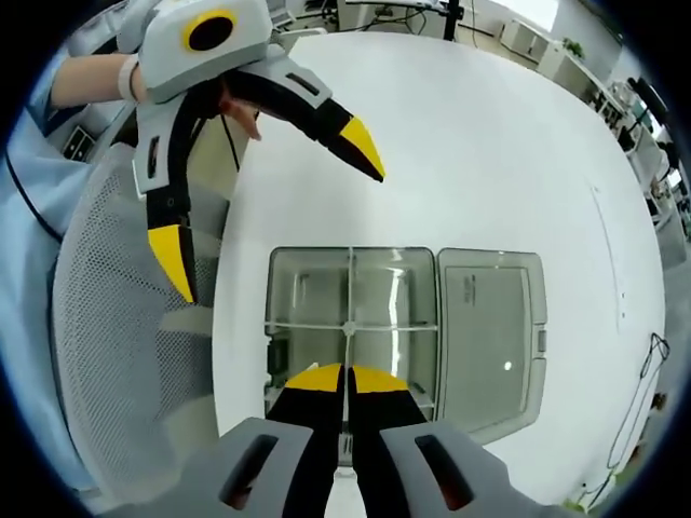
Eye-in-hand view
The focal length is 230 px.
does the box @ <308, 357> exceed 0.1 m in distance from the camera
Yep
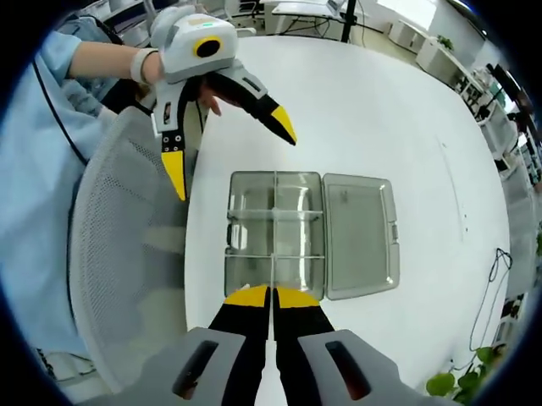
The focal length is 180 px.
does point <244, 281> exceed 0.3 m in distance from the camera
Nope
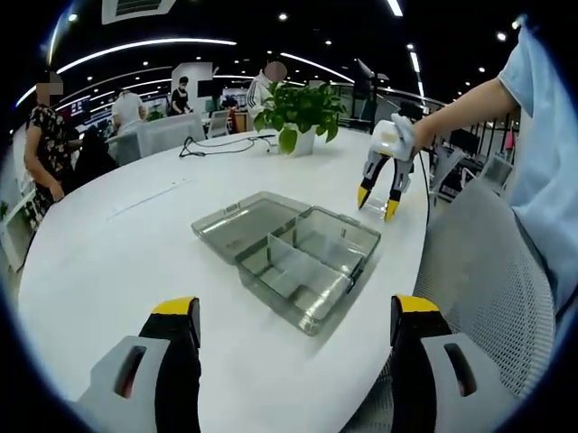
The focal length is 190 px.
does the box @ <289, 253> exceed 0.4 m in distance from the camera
Nope
